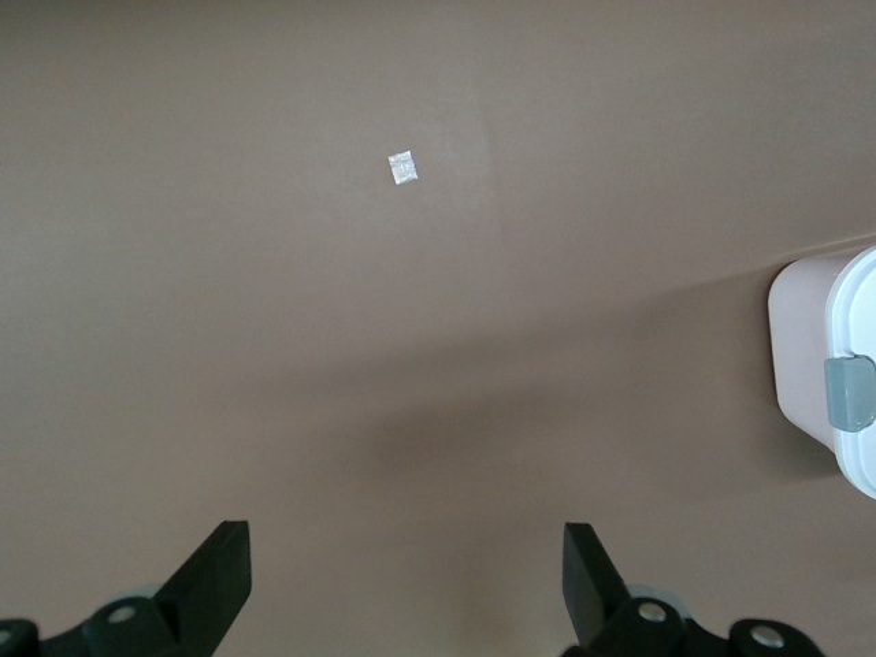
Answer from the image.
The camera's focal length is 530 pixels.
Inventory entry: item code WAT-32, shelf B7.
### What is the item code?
WAT-32

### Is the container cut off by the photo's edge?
Yes, its right side is out of view.

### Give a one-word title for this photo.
Gripper

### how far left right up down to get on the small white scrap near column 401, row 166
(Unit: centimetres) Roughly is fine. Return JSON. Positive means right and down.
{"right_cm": -3, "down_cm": -20}

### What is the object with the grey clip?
It looks like a white plastic container with a lid.

